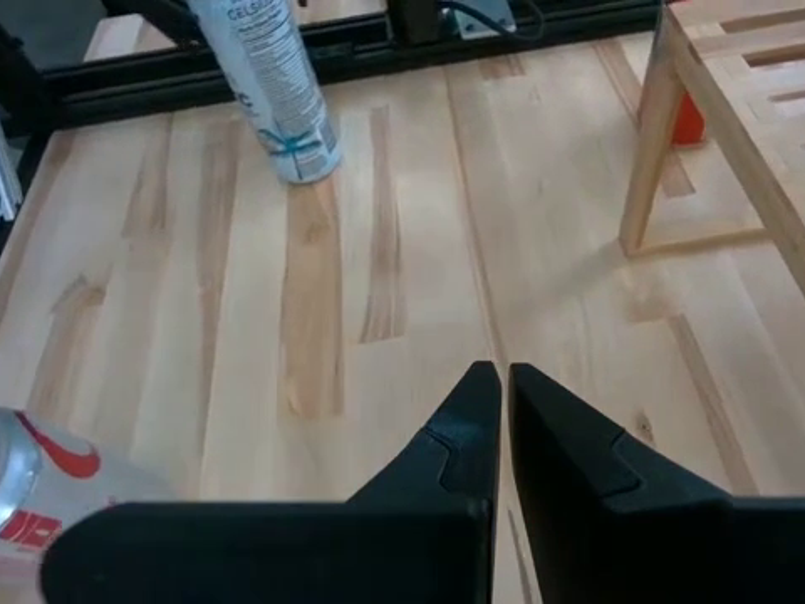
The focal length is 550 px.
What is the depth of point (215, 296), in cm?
38.7
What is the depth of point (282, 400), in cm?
33.9
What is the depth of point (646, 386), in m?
0.322
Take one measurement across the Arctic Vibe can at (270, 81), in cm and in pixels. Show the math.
Real size ≈ 5.5 cm
Endpoints: (237, 98), (309, 62)
Size in the image = √((309 - 237)² + (98 - 62)²) = 80 px
